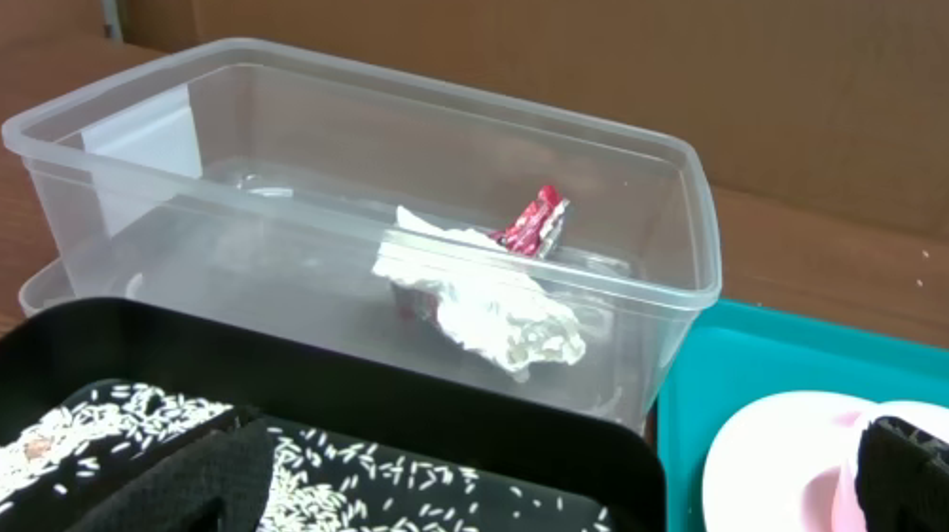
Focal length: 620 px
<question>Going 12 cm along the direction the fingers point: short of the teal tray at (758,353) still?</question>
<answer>Yes</answer>
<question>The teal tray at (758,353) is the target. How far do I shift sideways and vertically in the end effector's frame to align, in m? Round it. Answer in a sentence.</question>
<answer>In the tool frame, pointing the fingers straight at the teal tray at (758,353) calls for a shift of 0.12 m right and 0.18 m down.</answer>
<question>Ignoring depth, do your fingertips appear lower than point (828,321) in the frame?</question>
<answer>Yes.</answer>
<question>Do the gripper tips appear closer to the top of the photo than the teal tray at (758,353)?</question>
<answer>No.</answer>
